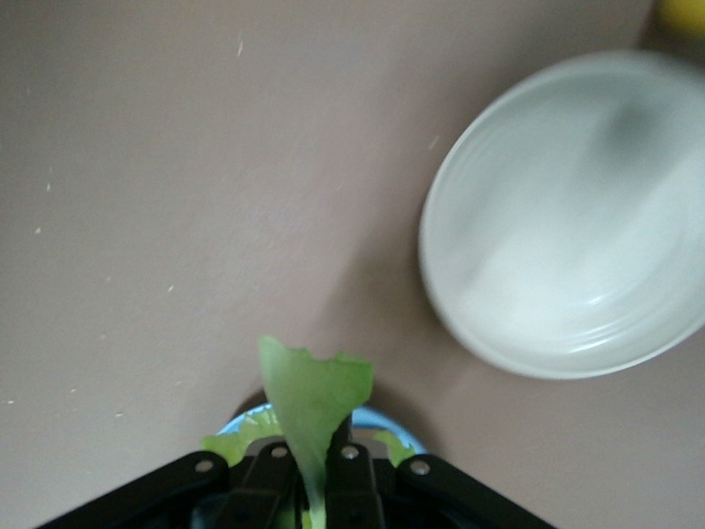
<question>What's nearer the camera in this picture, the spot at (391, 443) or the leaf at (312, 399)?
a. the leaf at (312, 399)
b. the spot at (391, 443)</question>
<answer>a</answer>
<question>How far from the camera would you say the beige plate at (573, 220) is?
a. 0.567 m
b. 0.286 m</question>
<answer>b</answer>
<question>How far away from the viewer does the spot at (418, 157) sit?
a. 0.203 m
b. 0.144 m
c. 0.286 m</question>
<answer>c</answer>
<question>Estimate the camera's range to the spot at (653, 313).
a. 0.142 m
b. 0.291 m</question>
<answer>b</answer>
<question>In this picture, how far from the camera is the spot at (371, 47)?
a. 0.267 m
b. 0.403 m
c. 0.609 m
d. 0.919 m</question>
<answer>a</answer>
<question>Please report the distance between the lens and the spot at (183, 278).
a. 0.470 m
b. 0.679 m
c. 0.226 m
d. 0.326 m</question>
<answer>d</answer>
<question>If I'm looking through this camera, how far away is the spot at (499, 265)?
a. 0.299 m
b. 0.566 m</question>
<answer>a</answer>
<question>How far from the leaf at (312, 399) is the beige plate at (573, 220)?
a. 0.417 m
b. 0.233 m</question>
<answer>b</answer>
